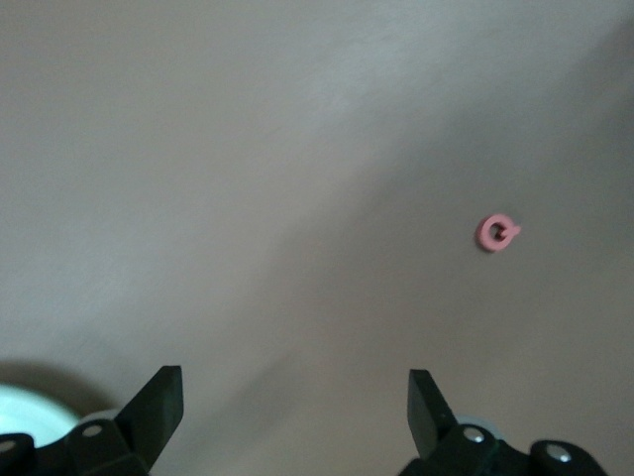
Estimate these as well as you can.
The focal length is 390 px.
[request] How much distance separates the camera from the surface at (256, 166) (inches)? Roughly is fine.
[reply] 12 inches.
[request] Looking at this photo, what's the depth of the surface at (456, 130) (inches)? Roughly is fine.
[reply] 13 inches.
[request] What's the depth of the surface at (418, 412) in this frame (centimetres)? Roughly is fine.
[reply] 13 centimetres.
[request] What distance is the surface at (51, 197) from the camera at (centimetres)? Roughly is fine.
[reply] 30 centimetres.
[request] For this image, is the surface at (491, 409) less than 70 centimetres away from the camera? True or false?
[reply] True.
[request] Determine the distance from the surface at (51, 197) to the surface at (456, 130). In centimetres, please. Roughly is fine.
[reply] 34 centimetres.
